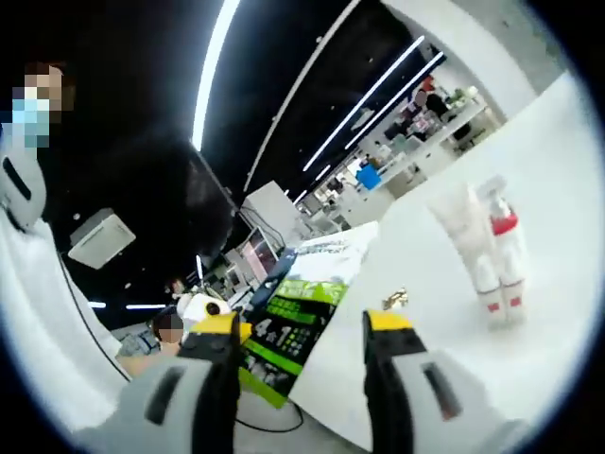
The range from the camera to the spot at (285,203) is 525.9 cm.
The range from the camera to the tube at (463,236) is 17.5 cm.
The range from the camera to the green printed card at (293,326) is 12.7 cm.
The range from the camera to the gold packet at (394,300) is 39.0 cm.
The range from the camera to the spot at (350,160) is 553.9 cm.
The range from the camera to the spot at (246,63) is 167.2 cm.
